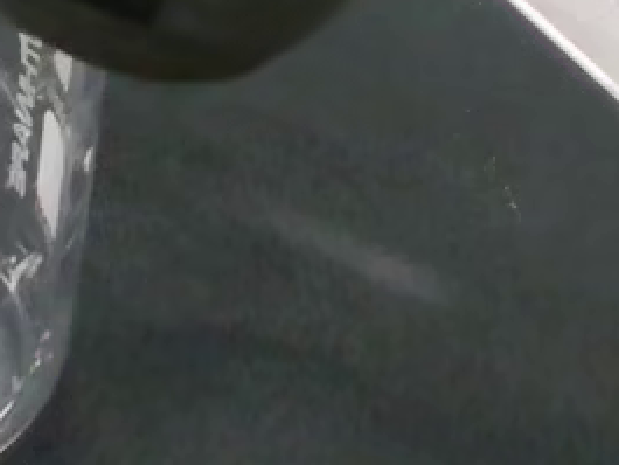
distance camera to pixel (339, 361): 24.0 cm
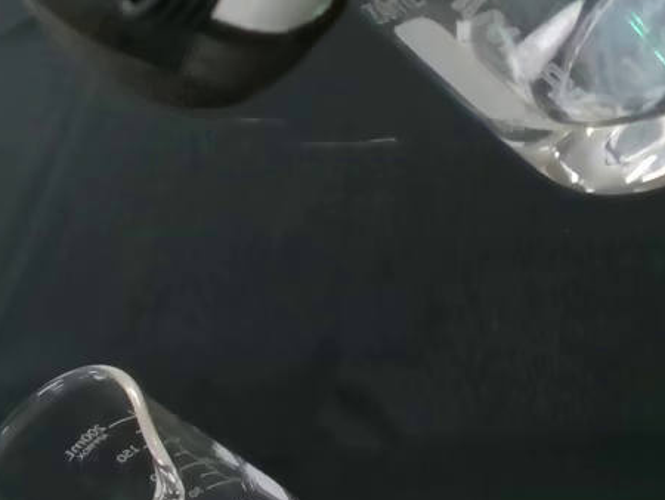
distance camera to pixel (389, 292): 36.0 cm
